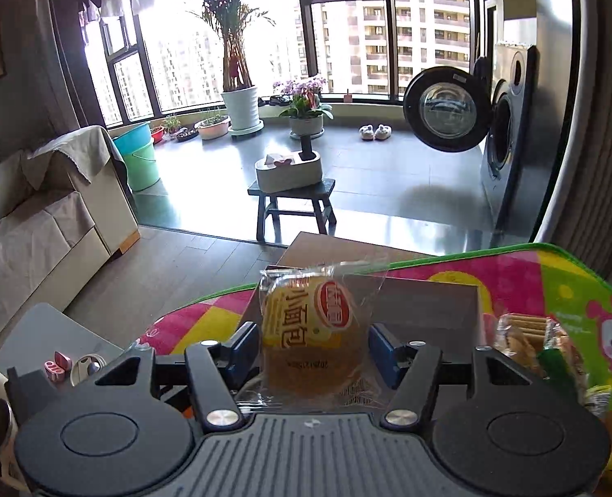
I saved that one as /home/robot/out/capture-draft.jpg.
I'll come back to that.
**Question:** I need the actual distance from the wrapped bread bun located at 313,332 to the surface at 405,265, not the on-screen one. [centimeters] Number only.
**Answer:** 26.8

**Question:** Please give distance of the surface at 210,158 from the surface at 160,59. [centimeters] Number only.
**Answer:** 177.1

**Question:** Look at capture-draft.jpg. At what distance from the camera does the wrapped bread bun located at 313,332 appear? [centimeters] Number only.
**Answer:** 12.0

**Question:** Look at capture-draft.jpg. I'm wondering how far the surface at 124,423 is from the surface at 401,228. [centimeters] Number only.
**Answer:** 137.0

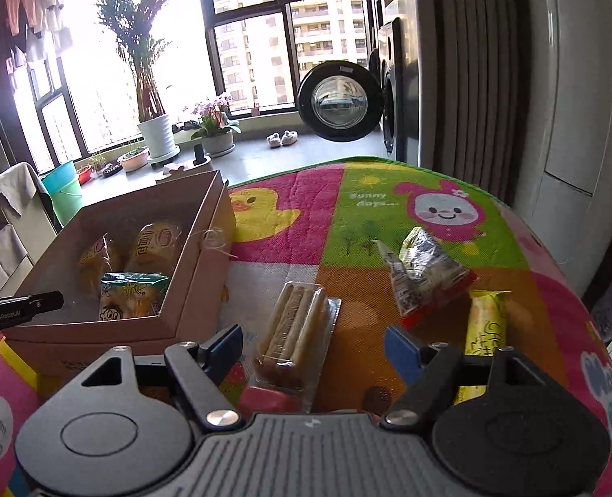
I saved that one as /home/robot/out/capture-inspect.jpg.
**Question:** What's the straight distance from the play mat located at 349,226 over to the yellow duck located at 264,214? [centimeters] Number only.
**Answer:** 10.5

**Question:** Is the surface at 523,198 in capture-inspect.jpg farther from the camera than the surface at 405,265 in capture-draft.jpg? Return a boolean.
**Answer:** True

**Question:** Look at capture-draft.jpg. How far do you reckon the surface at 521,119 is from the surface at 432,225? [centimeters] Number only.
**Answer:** 64.3

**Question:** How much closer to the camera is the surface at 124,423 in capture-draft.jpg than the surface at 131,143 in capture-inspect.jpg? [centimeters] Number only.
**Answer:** 274.1

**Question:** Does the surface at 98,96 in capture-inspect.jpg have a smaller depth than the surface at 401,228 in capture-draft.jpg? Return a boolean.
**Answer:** False

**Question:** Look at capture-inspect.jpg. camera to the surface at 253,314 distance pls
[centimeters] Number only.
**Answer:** 23.2

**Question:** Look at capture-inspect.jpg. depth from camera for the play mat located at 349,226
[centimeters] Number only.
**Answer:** 30.6

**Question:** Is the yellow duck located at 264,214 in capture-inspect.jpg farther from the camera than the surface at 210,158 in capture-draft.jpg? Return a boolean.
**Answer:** False

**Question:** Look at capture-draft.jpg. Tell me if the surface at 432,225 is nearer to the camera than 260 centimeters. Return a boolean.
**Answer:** True

